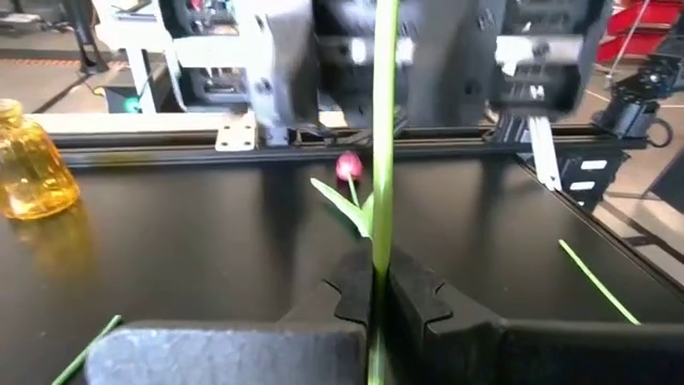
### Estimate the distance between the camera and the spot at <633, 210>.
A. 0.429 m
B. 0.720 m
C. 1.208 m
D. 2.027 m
D.

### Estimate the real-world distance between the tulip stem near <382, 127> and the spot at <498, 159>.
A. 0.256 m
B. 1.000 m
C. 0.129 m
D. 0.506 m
D.

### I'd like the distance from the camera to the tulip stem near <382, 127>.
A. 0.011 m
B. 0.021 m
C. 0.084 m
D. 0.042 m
C.

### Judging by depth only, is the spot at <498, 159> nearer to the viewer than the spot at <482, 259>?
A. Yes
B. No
B.

